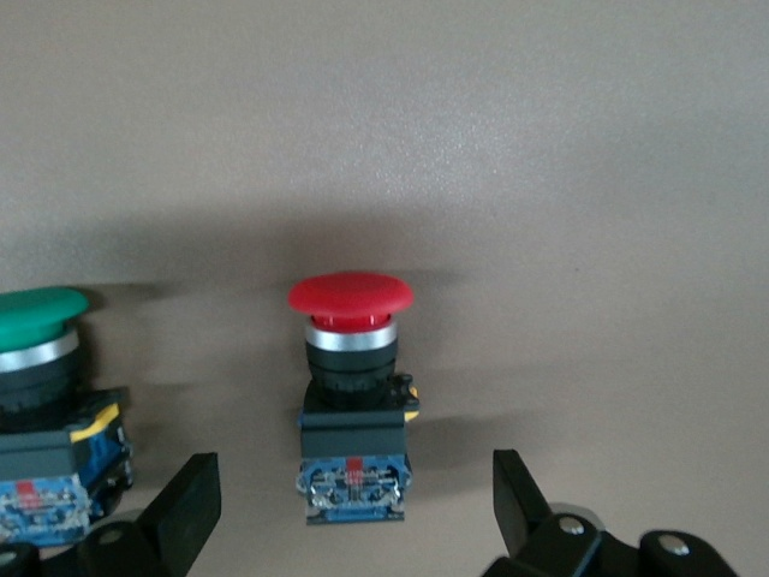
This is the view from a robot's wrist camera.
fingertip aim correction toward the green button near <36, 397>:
Left by 3.8 inches / up by 1.1 inches.
